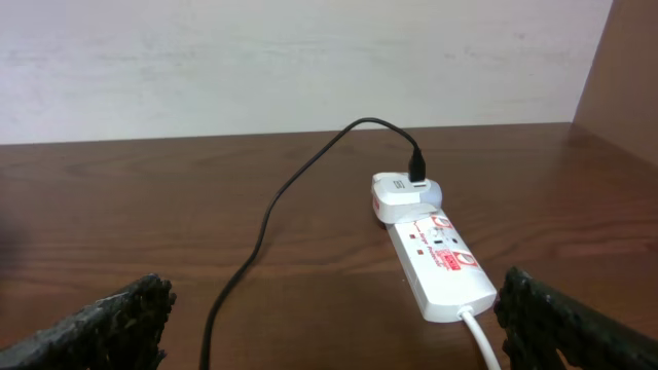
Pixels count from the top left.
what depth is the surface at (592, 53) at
59.9 centimeters.

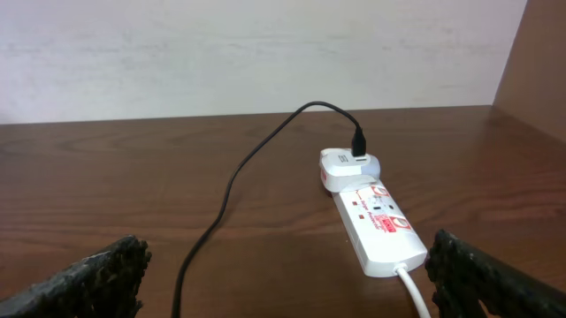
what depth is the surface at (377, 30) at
55.7 centimeters.

